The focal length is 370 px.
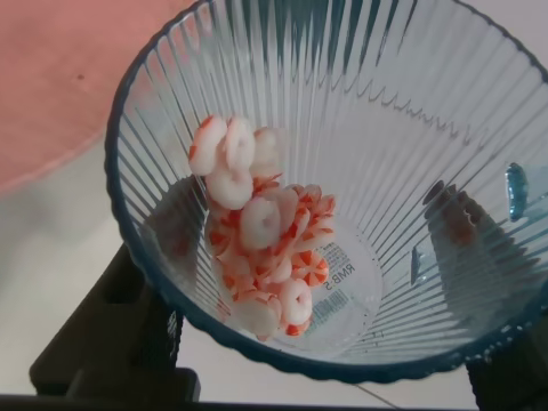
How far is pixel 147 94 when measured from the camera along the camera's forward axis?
0.092 meters

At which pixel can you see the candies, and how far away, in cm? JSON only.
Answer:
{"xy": [262, 263], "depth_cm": 12.9}

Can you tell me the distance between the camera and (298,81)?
0.429 feet

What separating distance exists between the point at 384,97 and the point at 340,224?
54 millimetres

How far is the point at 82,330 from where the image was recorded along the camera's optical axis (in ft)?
0.236

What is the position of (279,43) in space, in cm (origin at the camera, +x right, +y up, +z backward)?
(0.2, 5.2, -12.1)

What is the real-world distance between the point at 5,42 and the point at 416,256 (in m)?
0.144

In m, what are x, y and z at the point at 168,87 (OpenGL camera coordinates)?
(-0.028, 0.032, -0.100)

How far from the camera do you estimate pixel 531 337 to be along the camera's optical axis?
7.2 cm

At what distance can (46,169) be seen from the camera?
0.296 ft

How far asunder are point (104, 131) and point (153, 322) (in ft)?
0.182

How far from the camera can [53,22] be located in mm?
110

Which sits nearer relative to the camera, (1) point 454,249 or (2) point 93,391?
(2) point 93,391

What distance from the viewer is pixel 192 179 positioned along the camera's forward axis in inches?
4.62

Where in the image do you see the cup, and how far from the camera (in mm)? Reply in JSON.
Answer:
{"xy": [348, 188], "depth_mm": 151}

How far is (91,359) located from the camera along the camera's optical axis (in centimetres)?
6.7

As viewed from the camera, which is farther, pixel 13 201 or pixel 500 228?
pixel 13 201
